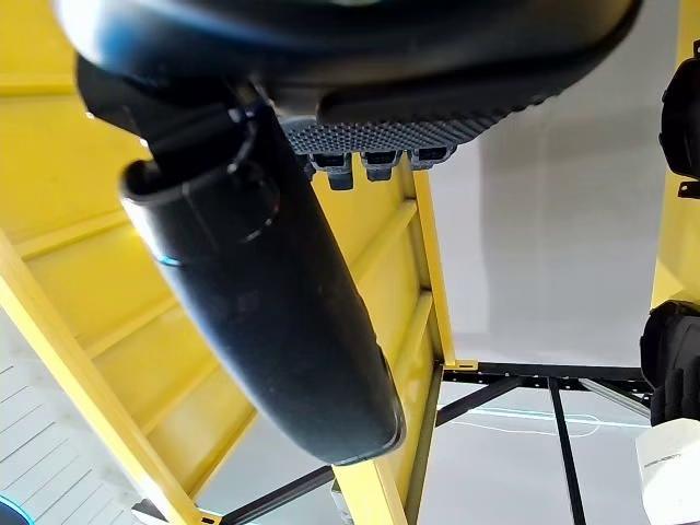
I'd like to know the distance between the surface at (618, 380) and the surface at (347, 304). Report lengths in mm. Answer in JSON.
Answer: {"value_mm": 793}
Okay, the surface at (618, 380) versus the surface at (70, 58): which one's closer to the camera? Answer in JSON.
Answer: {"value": "surface at (70, 58)"}
Which has the larger distance to the camera, the surface at (205, 72) or the surface at (347, 304)? Answer in JSON.
Answer: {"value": "surface at (347, 304)"}
is the surface at (135, 156) nearer to camera compared to the surface at (333, 436)
Answer in JSON.
Answer: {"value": false}
Compute the depth of the surface at (369, 342) in camera coordinates. Report lengths in mm. Answer in JSON.
Answer: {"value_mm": 76}
